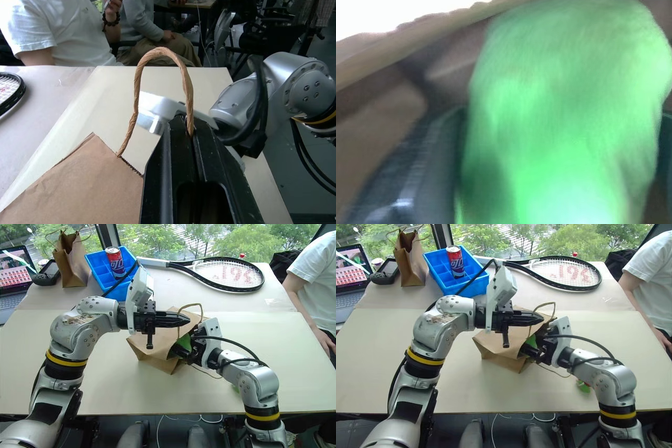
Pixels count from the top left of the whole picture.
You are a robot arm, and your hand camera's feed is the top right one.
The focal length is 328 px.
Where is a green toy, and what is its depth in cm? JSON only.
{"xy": [566, 129], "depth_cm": 7.5}
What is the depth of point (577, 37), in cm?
8.2
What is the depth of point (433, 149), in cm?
6.8
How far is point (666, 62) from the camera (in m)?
0.088
